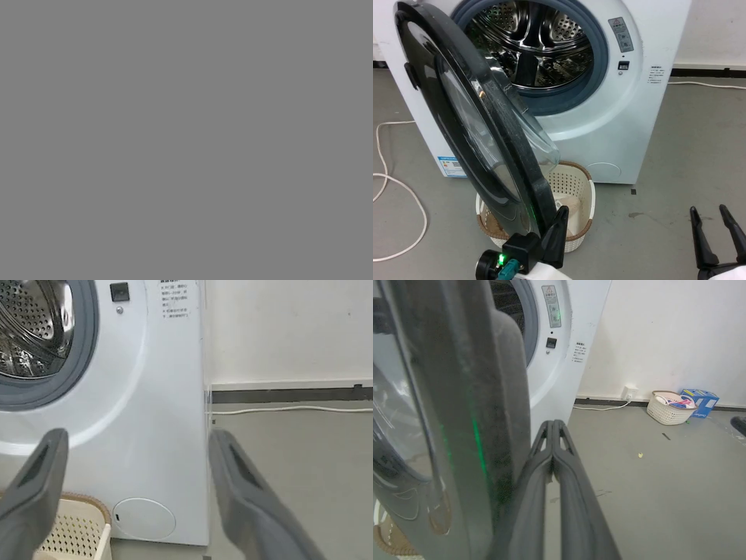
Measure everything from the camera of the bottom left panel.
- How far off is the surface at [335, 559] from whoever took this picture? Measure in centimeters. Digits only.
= 64.4
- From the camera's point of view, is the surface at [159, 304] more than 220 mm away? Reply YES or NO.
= YES
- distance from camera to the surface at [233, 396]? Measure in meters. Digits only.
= 1.099
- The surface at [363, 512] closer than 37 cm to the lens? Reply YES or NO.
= NO
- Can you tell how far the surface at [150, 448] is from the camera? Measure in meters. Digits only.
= 0.532
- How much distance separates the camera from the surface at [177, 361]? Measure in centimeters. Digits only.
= 44.7
